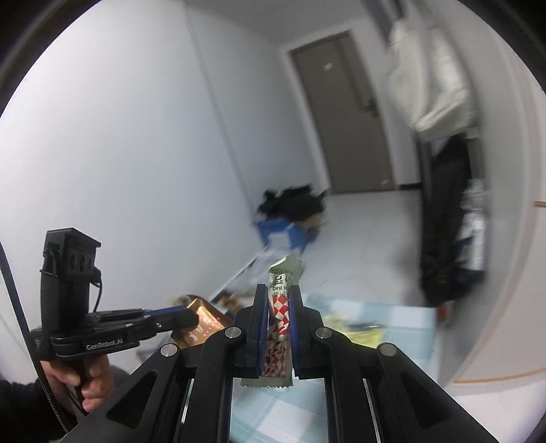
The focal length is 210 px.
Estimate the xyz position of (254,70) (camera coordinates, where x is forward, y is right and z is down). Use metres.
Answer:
(1.517, -0.224, -1.573)

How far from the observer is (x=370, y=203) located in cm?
202.2

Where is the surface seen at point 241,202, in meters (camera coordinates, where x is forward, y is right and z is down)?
(1.443, -0.261, -0.238)

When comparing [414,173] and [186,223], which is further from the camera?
[414,173]

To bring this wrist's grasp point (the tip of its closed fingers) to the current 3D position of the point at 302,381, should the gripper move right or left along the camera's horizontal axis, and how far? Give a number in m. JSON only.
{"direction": "right", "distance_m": 0.043}

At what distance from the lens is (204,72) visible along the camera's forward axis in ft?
3.545

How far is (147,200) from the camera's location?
2.968ft

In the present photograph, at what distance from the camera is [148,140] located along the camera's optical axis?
86.7 centimetres

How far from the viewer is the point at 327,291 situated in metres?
1.118

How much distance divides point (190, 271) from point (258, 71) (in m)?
1.869

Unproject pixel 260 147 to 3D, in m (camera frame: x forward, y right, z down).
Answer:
(1.616, -0.150, -0.736)

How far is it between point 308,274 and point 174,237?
2.725ft

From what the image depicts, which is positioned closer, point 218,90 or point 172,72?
point 172,72

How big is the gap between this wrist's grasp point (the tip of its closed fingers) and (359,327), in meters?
0.336

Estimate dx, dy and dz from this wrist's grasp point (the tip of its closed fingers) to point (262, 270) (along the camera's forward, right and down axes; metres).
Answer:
(1.128, -0.099, 0.169)

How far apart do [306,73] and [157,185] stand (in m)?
2.207

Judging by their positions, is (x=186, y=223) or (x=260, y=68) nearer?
(x=186, y=223)

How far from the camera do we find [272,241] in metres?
1.583

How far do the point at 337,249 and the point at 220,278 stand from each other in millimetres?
829

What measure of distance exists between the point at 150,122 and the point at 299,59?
6.849 ft

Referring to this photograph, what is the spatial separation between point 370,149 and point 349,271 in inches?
63.91

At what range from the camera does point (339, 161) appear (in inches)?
93.65

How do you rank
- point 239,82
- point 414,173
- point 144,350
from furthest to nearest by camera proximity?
point 414,173 > point 239,82 > point 144,350

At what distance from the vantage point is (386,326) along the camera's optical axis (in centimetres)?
36.1

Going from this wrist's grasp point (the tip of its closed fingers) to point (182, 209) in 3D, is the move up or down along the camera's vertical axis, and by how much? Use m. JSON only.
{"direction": "up", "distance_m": 0.189}

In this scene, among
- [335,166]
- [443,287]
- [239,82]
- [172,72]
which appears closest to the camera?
[443,287]

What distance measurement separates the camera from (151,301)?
35.64 inches
